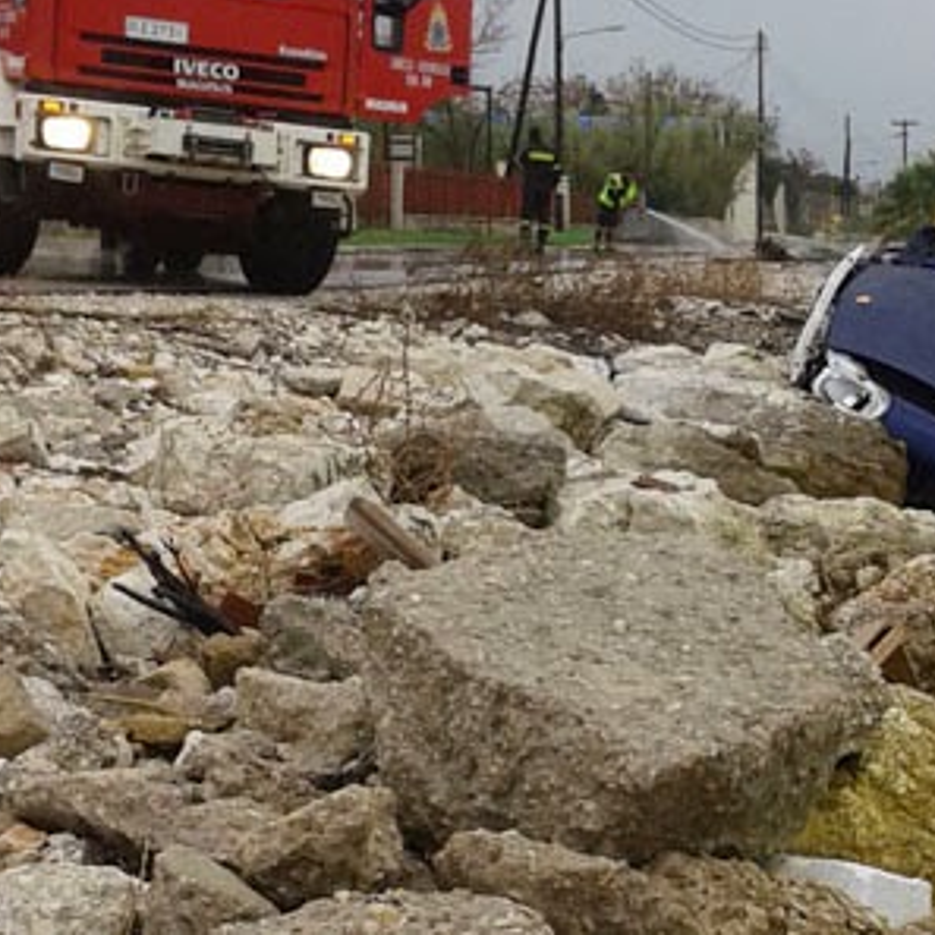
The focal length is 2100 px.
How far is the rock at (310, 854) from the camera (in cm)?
332.8
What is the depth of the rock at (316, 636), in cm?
461.3
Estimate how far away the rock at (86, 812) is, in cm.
356.2
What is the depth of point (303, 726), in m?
4.078
